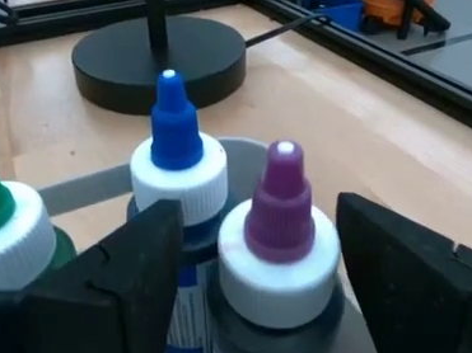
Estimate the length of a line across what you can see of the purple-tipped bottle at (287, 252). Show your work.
Physical span: about 2.6 cm
Opposite edges: (219, 252), (339, 252)
Span in pixels = 339 - 219 = 120 px
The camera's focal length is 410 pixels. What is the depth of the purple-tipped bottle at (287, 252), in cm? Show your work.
Depth = focal length * physical span / span in pixels = 410 * 2.6 / 120 = 8.9 cm
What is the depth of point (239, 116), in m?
0.32
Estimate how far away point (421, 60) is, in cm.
230.9
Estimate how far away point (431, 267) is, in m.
0.07
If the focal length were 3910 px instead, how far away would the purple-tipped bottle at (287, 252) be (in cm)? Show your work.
Depth = focal length * physical span / span in pixels = 3910 * 2.6 / 120 = 84.7 cm
